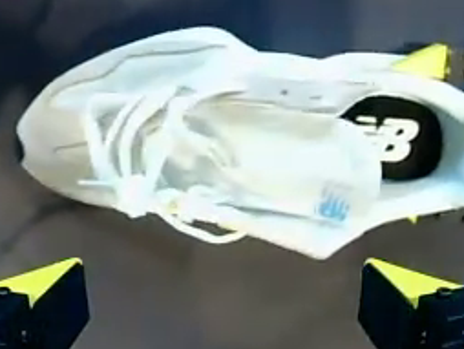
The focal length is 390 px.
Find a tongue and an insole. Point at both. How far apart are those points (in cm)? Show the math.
Tongue: pixel (284, 161), depth ≈ 17.0 cm
Insole: pixel (404, 128), depth ≈ 23.4 cm
Offset across the image ≈ 9.2 cm
Depth offset = 23.4 − 17.0 = 6.4 cm
Straight-line distance = √(offset across the image² + depth offset²) = √(9.2² + 6.4²) = 11.2 cm
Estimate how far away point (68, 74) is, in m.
0.21
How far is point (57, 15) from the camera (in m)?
0.25
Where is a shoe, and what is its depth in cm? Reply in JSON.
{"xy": [201, 130], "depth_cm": 18.0}
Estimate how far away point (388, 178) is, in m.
0.24
